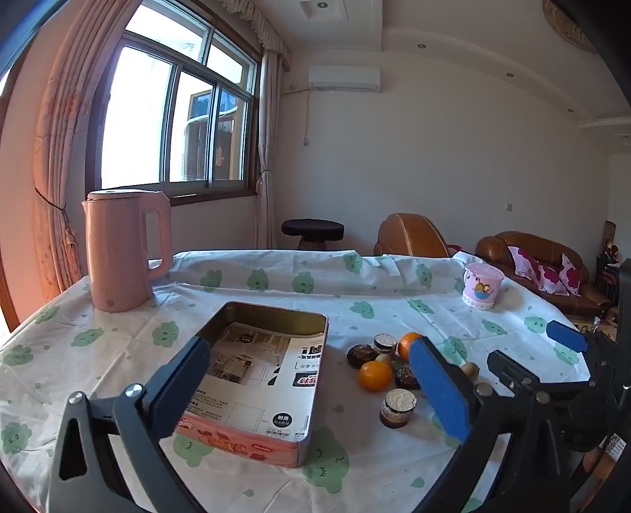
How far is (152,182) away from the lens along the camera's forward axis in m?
1.175

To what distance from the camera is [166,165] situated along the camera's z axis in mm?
1218

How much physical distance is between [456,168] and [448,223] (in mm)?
630

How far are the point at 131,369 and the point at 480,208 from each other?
9.947 ft

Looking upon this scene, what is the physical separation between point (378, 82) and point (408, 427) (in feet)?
9.179

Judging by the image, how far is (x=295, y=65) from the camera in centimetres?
208.6

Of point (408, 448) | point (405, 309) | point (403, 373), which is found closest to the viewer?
point (408, 448)

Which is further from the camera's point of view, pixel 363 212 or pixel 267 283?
pixel 363 212

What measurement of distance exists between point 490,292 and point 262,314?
1.546ft

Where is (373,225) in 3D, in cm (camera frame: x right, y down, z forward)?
(70.1, -48.7, 252.1)

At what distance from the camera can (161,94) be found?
999 millimetres

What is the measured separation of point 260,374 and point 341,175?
2482 millimetres

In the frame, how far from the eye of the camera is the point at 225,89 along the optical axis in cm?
156.0

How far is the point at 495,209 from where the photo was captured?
2.121 metres

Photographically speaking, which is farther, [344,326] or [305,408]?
[344,326]

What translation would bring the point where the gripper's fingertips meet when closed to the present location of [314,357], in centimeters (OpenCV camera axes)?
(0.8, 7.7, 16.4)

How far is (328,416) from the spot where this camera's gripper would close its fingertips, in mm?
141

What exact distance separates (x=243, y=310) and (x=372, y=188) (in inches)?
94.15

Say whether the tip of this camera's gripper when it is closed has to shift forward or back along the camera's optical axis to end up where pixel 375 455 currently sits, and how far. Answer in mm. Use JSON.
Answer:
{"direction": "forward", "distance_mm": 34}

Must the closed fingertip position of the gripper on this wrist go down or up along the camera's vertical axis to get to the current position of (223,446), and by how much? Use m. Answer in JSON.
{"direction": "down", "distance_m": 0.117}

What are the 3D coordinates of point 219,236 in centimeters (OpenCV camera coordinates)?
(-72.8, -27.0, 186.8)

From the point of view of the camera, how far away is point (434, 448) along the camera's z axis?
0.530ft

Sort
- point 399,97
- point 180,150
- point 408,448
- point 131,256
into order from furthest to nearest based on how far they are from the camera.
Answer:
point 399,97 > point 180,150 > point 131,256 > point 408,448

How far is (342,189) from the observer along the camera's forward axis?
2472 mm

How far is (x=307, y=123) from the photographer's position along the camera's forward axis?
231.8 centimetres

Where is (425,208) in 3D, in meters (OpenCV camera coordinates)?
(1.266, -0.667, 2.341)

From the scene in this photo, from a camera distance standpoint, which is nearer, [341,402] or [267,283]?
[341,402]
